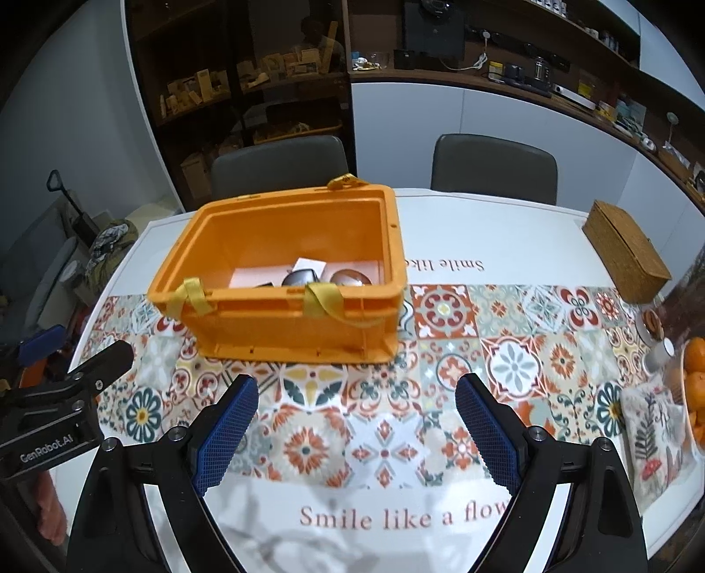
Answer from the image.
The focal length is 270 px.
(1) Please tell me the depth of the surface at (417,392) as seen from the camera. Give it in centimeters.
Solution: 31.7
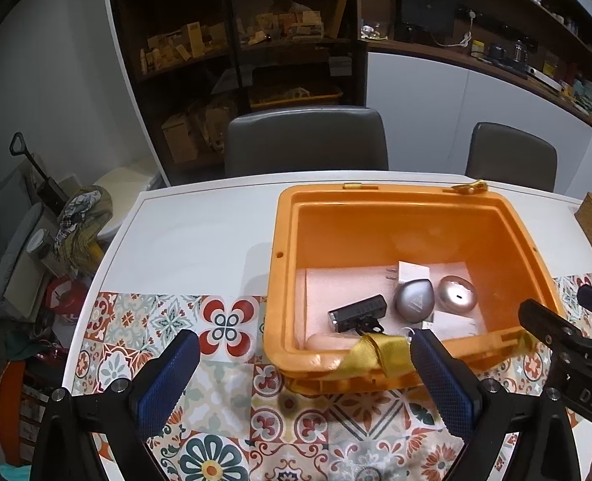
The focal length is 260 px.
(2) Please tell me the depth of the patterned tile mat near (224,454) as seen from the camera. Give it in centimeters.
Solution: 21.3
